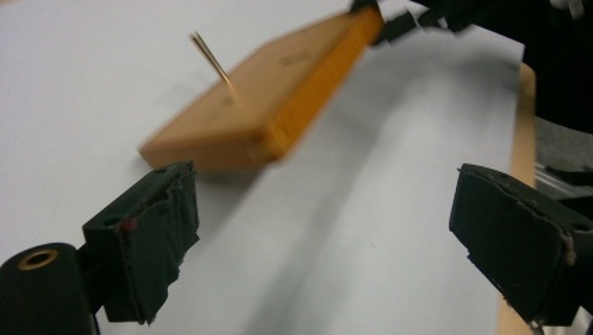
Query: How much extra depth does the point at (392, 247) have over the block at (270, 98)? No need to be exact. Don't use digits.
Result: four centimetres
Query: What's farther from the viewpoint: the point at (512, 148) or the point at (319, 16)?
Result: the point at (319, 16)
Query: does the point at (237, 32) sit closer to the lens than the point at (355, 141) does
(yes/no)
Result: no
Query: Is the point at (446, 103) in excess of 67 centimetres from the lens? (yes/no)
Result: no
